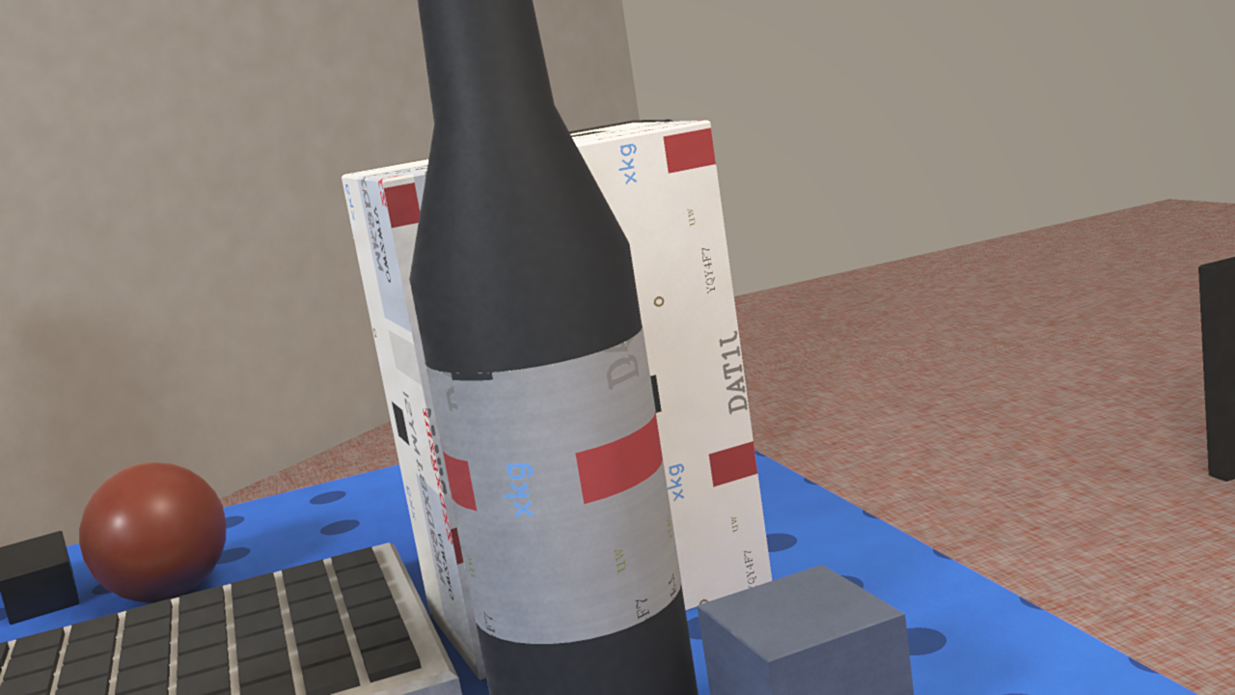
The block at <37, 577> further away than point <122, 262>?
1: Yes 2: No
2
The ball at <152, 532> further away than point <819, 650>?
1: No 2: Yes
2
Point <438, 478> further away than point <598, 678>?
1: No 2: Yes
2
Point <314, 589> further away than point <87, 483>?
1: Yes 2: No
2
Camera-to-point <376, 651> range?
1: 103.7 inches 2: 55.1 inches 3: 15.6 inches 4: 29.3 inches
3
